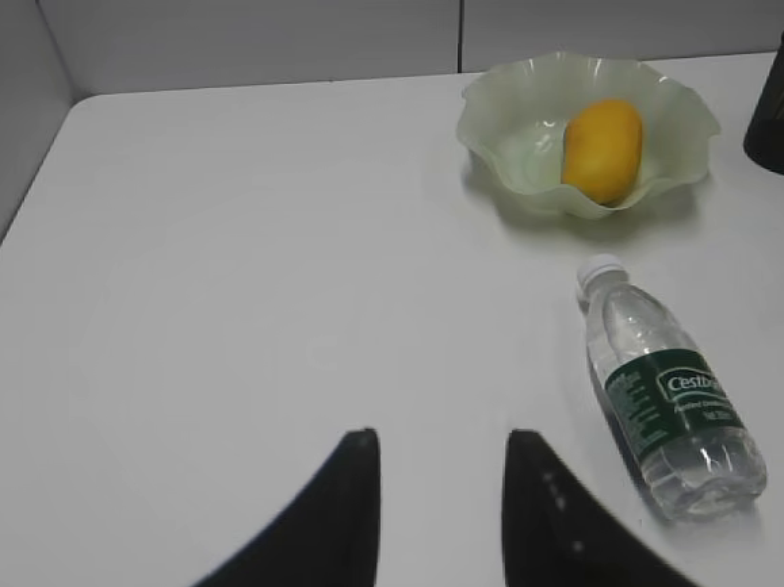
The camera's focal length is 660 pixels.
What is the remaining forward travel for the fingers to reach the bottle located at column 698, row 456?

Approximately 191mm.

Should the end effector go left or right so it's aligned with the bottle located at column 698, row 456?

The answer is right.

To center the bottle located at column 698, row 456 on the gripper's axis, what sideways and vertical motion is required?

It's 134mm right and 120mm down.

